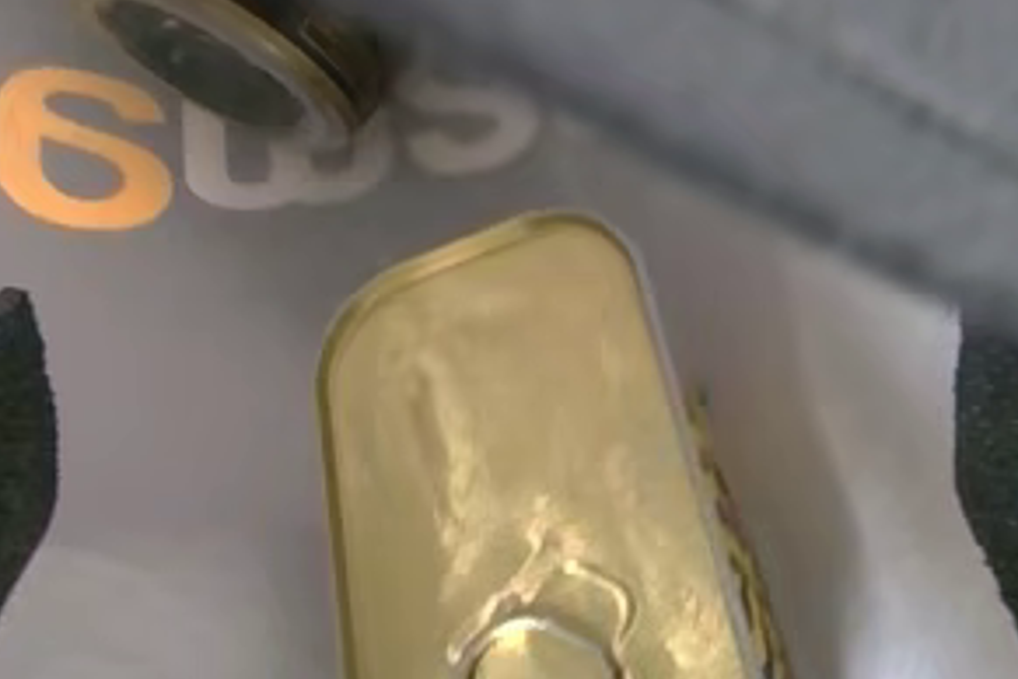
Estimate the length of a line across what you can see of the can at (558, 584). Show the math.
Physical size ~ 5.6 cm
Edge pixels: (345, 660), (731, 524)
Size in the image = sqrt((731 - 345)**2 + (660 - 524)**2) = 409 px
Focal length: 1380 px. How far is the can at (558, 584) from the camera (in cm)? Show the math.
Distance = focal length * physical size / size in the image = 1380 * 5.6 / 409 = 18.9 cm
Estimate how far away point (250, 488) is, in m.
0.255
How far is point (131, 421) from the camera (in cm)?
26.3
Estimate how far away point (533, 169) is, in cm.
27.7
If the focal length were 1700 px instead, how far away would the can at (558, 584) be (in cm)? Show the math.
Distance = focal length * physical size / size in the image = 1700 * 5.6 / 409 = 23.3 cm
